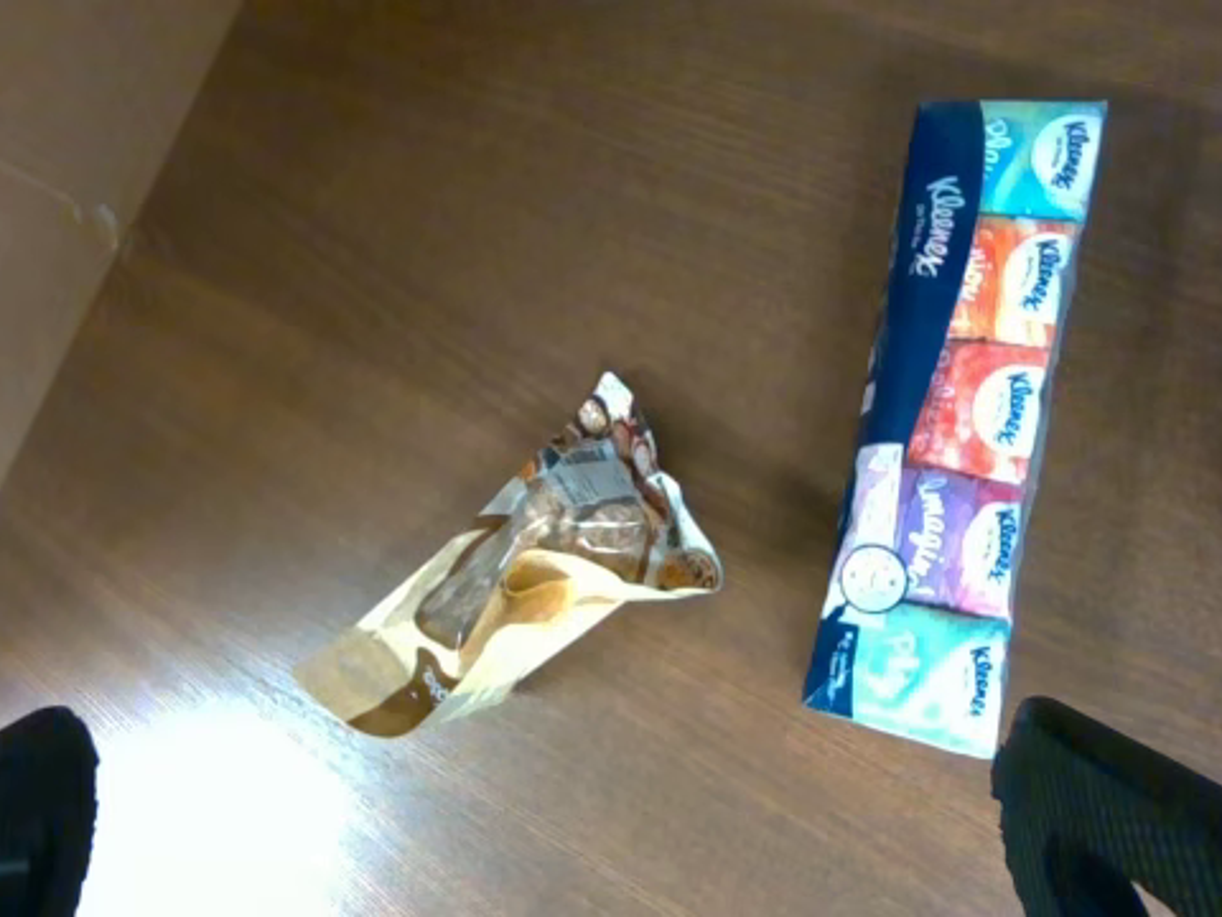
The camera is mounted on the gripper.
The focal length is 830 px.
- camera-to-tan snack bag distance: 0.377 meters
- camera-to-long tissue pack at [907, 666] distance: 0.318 meters
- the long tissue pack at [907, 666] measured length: 0.263 meters
